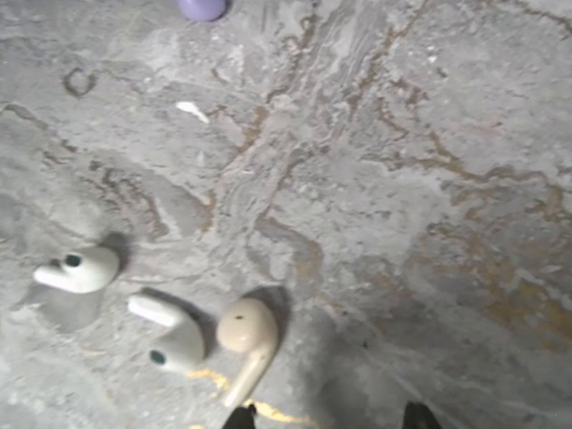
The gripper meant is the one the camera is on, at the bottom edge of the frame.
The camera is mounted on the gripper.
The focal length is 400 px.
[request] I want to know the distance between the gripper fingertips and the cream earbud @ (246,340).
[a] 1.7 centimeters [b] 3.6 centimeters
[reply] [b]
